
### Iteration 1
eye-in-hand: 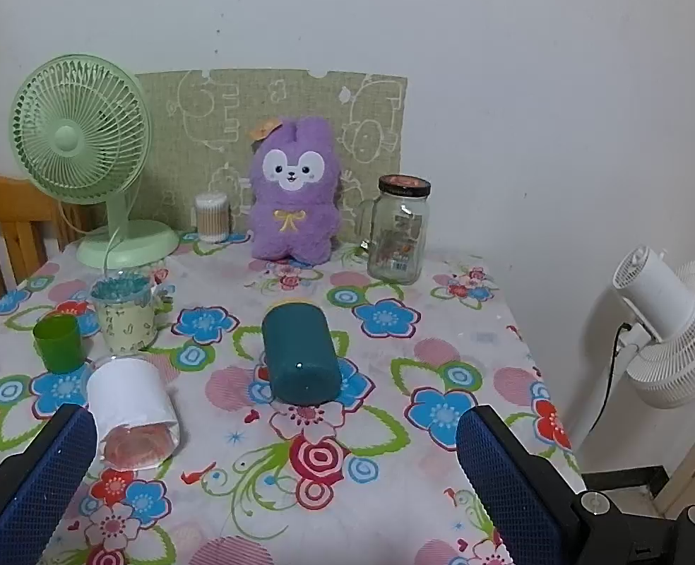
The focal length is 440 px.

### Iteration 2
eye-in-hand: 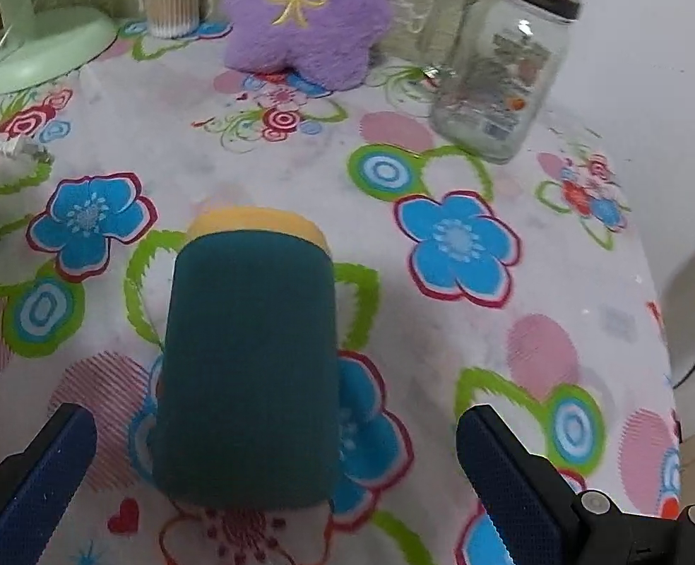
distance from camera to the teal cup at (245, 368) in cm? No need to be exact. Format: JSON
{"estimate_cm": 13}
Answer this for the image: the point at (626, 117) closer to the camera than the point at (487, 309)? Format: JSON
{"estimate": false}
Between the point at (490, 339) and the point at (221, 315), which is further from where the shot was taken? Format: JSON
{"estimate": "point at (490, 339)"}
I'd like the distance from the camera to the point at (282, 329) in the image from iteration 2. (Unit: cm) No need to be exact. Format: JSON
{"estimate_cm": 14}
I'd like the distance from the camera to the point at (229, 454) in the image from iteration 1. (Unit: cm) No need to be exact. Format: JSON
{"estimate_cm": 32}
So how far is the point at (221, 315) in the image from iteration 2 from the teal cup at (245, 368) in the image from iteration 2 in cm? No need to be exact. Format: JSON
{"estimate_cm": 2}
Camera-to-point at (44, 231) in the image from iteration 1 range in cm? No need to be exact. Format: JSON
{"estimate_cm": 73}
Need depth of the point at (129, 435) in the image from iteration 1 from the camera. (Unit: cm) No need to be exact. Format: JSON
{"estimate_cm": 29}
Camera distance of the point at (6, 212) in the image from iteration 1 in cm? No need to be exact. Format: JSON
{"estimate_cm": 68}
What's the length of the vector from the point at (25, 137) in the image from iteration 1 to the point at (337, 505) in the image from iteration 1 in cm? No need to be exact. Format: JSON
{"estimate_cm": 59}
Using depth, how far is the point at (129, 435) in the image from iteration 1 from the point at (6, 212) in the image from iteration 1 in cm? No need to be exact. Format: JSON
{"estimate_cm": 71}
